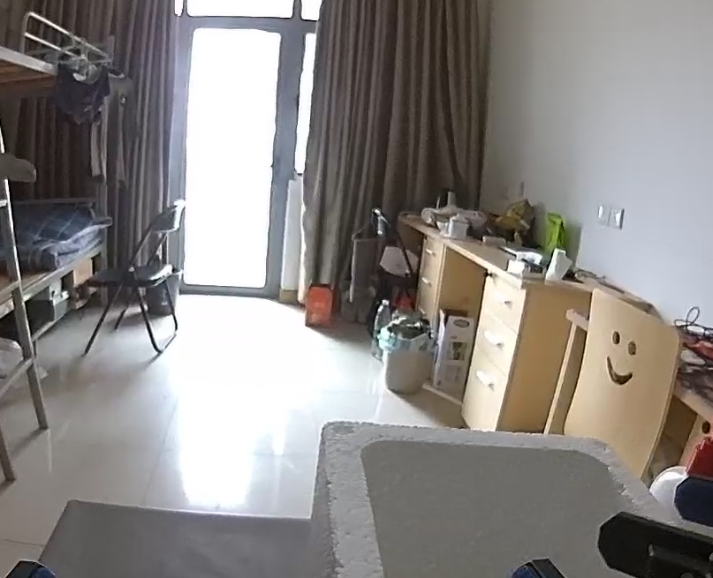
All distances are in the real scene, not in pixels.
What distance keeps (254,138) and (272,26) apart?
0.766 meters

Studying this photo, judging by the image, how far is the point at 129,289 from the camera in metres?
2.826

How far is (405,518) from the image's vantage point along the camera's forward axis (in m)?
0.240

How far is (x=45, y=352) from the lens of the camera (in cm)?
227.7

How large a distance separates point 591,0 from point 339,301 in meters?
2.193

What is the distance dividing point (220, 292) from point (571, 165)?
2292 millimetres

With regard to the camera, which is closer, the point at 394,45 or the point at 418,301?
the point at 418,301

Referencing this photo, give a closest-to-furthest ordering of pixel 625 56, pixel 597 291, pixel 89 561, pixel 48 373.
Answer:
pixel 89 561 < pixel 597 291 < pixel 625 56 < pixel 48 373

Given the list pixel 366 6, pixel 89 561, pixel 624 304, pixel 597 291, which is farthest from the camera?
pixel 366 6

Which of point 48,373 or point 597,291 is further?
point 48,373

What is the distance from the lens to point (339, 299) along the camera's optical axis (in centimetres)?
323.1

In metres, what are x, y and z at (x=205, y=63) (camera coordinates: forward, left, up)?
(3.164, 0.888, 1.476)

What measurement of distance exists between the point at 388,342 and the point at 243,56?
6.838 ft

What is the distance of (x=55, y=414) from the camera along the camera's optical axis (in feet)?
5.752

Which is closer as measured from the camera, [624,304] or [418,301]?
[624,304]

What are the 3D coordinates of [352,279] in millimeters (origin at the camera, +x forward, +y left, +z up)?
(3028, 18, 54)

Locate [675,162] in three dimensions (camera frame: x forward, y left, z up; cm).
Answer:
(160.0, -108.6, 48.2)

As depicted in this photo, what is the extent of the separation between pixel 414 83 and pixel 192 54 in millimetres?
1374

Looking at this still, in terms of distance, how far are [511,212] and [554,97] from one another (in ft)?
2.090

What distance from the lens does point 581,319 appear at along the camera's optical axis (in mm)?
1265

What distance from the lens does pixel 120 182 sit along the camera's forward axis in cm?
297.7

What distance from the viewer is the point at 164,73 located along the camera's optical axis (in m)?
2.960

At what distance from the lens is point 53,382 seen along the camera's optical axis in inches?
78.44
